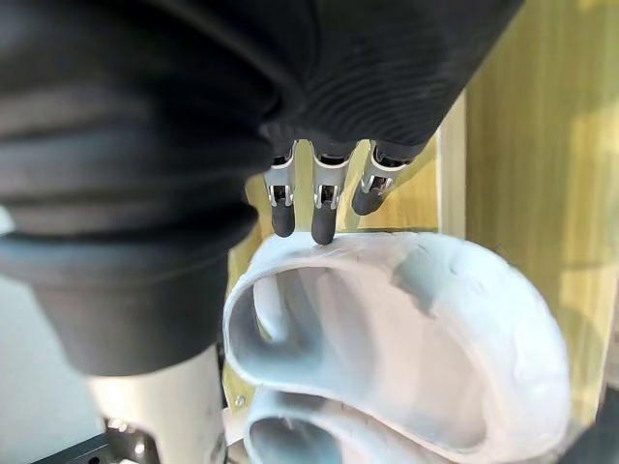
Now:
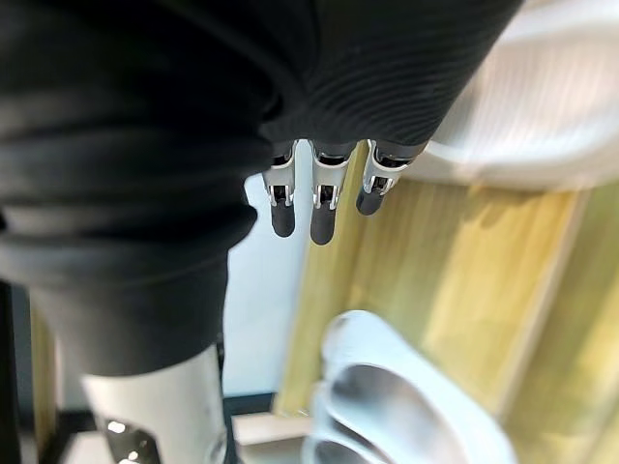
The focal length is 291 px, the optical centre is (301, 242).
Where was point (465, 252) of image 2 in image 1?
hidden
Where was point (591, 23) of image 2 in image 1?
out of view
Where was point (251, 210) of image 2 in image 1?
on the gripper
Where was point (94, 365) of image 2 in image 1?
on the gripper
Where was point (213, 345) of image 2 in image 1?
on the gripper
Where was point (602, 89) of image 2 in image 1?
out of view
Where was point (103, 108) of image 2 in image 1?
on the gripper
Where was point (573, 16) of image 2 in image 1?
out of view
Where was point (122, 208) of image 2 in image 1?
on the gripper
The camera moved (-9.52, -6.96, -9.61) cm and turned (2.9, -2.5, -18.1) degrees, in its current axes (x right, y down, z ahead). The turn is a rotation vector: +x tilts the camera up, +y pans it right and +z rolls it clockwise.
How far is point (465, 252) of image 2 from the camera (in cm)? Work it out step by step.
In image 1: hidden, so can't triangulate
Depth ~ 24.2 cm
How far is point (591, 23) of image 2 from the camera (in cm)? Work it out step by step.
In image 1: out of view, so can't triangulate
Depth ~ 13.6 cm
